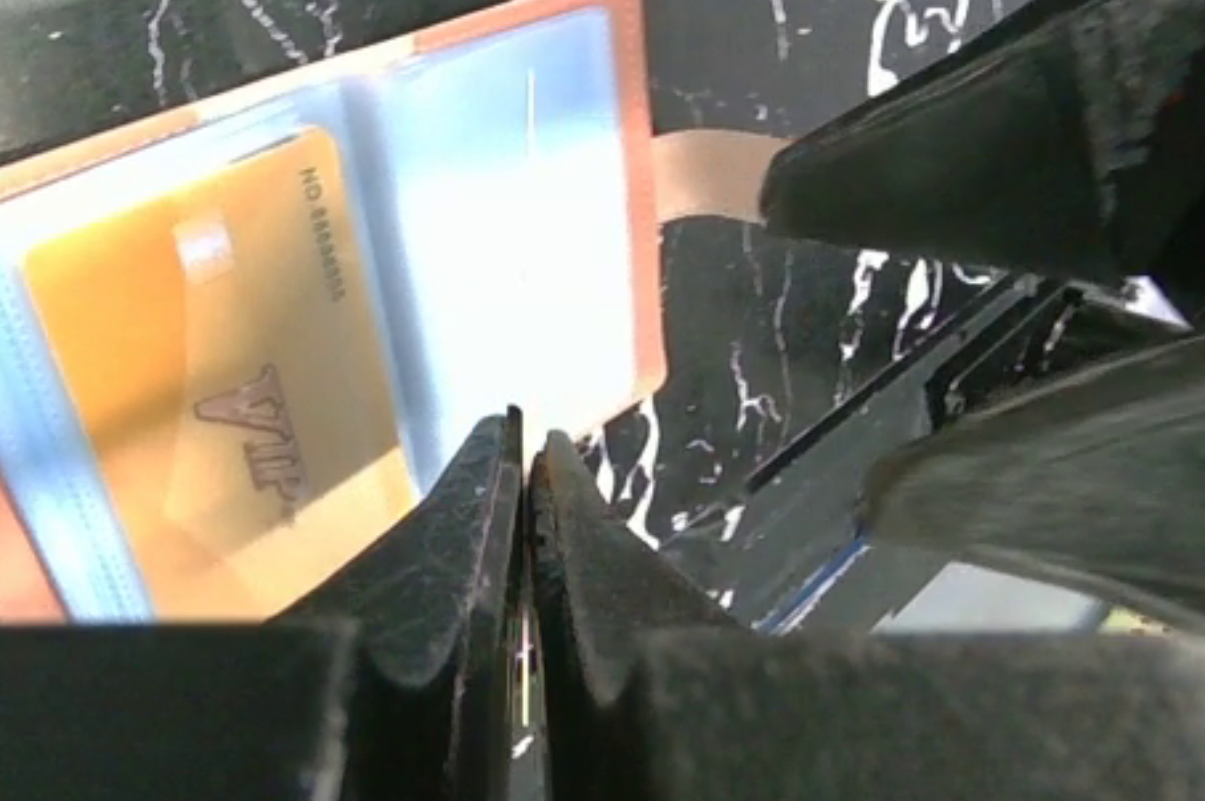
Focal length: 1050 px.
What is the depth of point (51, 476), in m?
0.155
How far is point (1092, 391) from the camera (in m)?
0.113
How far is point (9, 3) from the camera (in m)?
0.142
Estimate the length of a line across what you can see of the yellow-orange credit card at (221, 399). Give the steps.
Actual span ~ 5.2 cm
Edges: (97, 450), (377, 336)
Apparent span = sqrt((377 - 97)**2 + (450 - 336)**2) = 302 px
